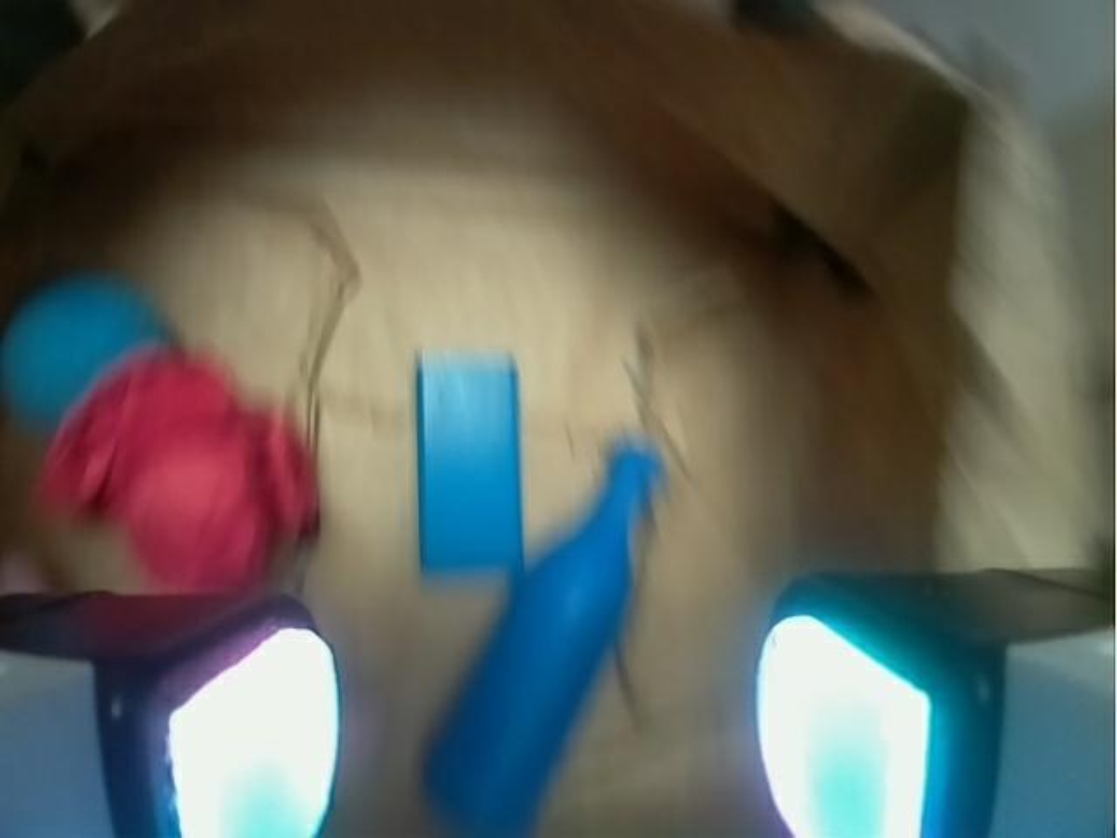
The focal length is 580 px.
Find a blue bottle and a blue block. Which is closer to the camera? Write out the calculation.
Blue bottle: at (501, 741), depth: about 14.4 cm
Blue block: at (472, 507), depth: about 16.4 cm
Comparison: 14.4 < 16.4
Closer: blue bottle
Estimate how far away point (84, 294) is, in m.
0.133
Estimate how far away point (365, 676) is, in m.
0.160
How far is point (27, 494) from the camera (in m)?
0.147
